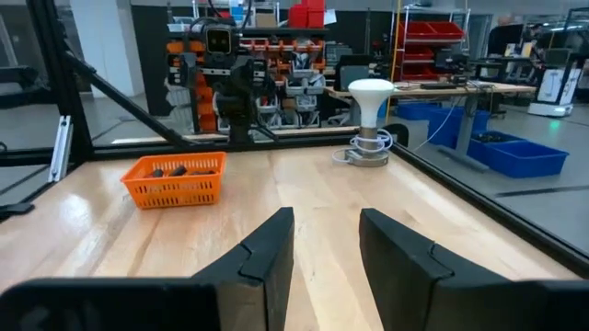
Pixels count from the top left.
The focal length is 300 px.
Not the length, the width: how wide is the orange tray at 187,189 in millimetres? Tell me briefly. roughly 140 millimeters
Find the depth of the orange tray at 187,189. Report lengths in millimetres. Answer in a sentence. I'd say 465 millimeters.
